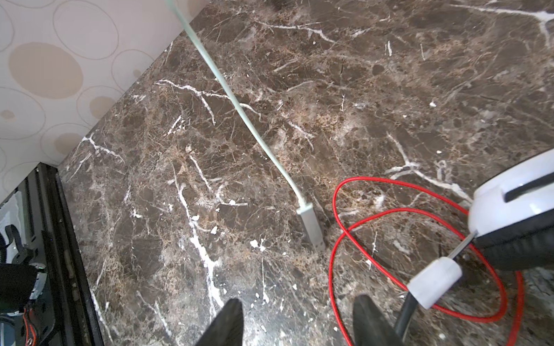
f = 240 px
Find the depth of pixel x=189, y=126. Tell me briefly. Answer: Seen from the camera, pixel x=189, y=126 lies at a depth of 42.2 cm.
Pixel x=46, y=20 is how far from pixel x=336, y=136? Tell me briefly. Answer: Pixel x=336, y=136 and pixel x=46, y=20 sit about 60.1 cm from each other.
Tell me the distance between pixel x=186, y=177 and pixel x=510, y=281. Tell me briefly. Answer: Pixel x=186, y=177 and pixel x=510, y=281 sit about 38.7 cm from each other.
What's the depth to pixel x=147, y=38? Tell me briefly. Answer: In this image, the depth of pixel x=147, y=38 is roughly 60.6 cm.
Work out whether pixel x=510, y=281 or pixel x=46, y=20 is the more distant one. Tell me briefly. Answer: Given pixel x=510, y=281 and pixel x=46, y=20, the farther one from the lens is pixel x=46, y=20.
